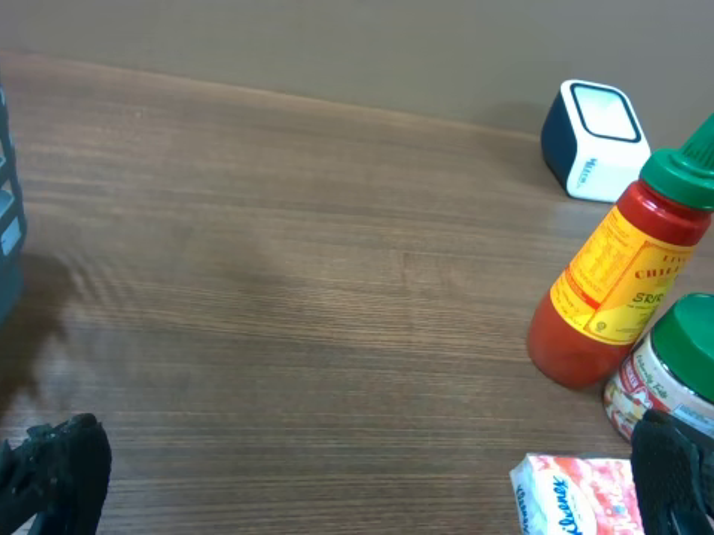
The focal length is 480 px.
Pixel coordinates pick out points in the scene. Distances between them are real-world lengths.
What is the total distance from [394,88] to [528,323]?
0.358m

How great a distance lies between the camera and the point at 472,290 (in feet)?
1.217

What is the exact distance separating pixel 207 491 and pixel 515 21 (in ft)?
1.813

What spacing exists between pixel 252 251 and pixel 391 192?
0.158m

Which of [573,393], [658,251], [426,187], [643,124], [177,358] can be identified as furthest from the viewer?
[643,124]

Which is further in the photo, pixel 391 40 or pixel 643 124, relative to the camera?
pixel 643 124

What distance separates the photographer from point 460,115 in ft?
1.993

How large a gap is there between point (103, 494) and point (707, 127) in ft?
0.902

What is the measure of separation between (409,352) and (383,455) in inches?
2.96

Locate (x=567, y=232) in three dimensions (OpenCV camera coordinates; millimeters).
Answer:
(204, -34, 457)

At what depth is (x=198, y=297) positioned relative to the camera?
1.061 ft

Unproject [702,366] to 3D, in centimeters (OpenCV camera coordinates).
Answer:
(17.6, 5.0, 23.4)

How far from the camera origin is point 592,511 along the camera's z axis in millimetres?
220

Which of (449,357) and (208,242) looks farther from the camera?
(208,242)

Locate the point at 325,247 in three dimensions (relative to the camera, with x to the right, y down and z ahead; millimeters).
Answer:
(-25, -16, 382)

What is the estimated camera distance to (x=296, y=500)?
235 millimetres

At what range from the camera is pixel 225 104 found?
53.6 centimetres

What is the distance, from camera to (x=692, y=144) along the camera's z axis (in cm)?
22.7

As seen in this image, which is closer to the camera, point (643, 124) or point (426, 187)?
point (426, 187)

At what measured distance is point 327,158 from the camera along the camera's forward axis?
0.487 metres

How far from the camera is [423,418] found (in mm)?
280

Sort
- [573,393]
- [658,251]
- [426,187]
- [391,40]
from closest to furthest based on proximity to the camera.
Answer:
[658,251]
[573,393]
[426,187]
[391,40]

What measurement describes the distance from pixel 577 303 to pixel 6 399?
31.2 centimetres
